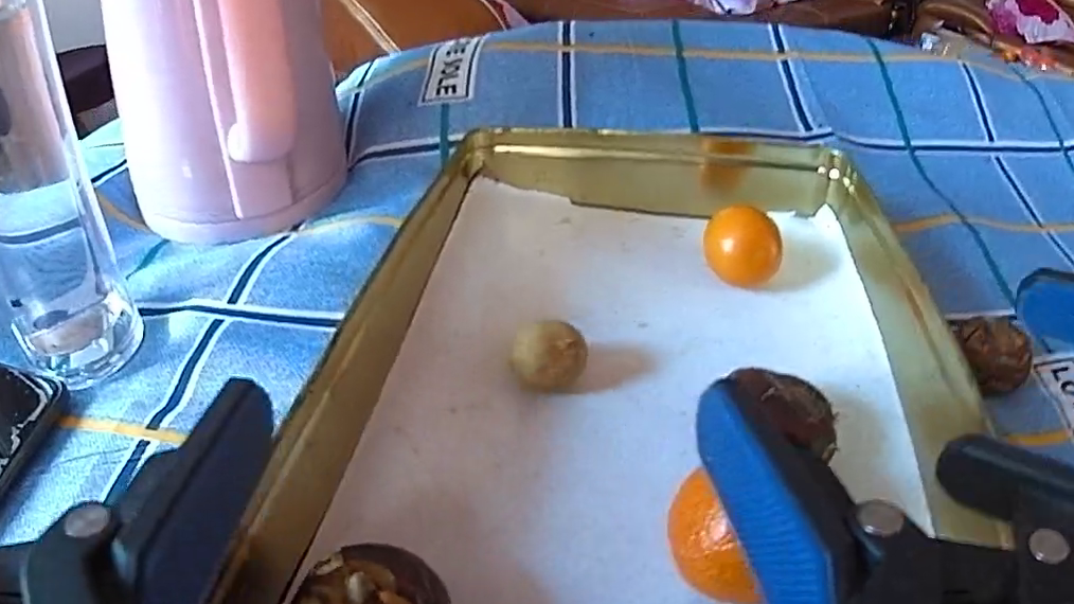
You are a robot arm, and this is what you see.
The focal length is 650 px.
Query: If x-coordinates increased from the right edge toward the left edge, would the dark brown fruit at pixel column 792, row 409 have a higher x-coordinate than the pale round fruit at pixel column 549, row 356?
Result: No
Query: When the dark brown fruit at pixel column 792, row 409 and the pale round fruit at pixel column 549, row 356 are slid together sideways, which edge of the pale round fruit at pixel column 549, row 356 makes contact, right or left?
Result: Right
